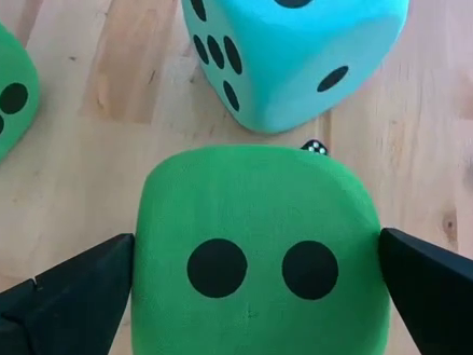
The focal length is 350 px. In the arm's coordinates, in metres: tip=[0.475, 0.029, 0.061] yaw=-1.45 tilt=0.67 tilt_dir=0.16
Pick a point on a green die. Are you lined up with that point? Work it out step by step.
Green die: at (261, 264)
Where the gripper would land if it went straight down: (266, 253)
Error right in the picture ≈ -0.003 m
Error up in the picture ≈ -0.005 m
Picture right, in the arm's axes = (cos(yaw), sin(yaw)) = (cos(-1.45), sin(-1.45)) = (0.121, -0.993)
Picture up, in the arm's axes = (-sin(yaw), cos(yaw)) = (0.993, 0.121)
Move = error right · picture right + error up · picture up = -0.003 · (0.121, -0.993) + (-0.005) · (0.993, 0.121) = (-0.005, 0.002) m
New position = tip + move = (0.475, 0.029) + (-0.005, 0.002) = (0.470, 0.031) m
Length of the move = √((-0.005)² + 0.002²) = 0.005 m
Lined up (within 0.02 m)? 0.005 < 0.02, so yes
